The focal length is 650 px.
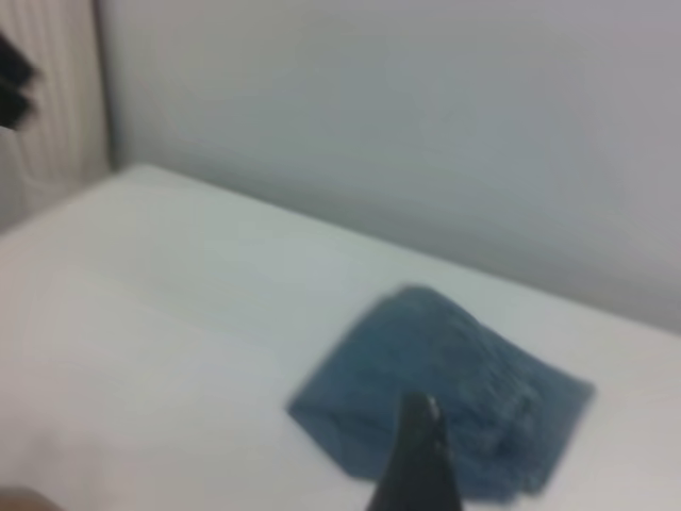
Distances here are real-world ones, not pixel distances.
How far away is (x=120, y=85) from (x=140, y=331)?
646mm

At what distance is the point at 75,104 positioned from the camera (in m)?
1.200

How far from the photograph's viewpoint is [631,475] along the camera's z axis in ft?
2.161

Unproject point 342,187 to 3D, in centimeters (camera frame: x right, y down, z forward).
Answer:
(1.2, -12.6, 110.8)

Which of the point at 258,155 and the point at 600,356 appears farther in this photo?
the point at 258,155

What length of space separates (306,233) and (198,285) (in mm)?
198

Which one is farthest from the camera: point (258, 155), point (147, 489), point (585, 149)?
point (258, 155)

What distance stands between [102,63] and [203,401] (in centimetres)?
77.8

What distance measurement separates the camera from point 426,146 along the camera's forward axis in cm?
98.0

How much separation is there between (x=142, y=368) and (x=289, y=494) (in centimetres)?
25.4

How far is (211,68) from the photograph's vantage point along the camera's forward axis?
113.0cm

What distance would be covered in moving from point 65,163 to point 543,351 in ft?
3.064

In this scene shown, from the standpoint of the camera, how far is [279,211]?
1070mm

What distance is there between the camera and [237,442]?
68.6 cm

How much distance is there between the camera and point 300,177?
1.145 metres

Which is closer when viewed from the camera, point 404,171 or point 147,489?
point 147,489

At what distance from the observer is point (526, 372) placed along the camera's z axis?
0.762 meters

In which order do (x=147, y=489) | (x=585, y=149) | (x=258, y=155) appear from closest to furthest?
(x=147, y=489), (x=585, y=149), (x=258, y=155)

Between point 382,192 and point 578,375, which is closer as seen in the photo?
point 578,375

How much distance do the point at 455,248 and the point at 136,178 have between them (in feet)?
1.900

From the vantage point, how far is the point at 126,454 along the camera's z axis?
0.679m

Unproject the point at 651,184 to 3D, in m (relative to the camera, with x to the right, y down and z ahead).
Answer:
(0.405, -0.098, 0.836)

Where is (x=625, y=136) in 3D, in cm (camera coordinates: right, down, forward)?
(36.6, -15.7, 82.4)
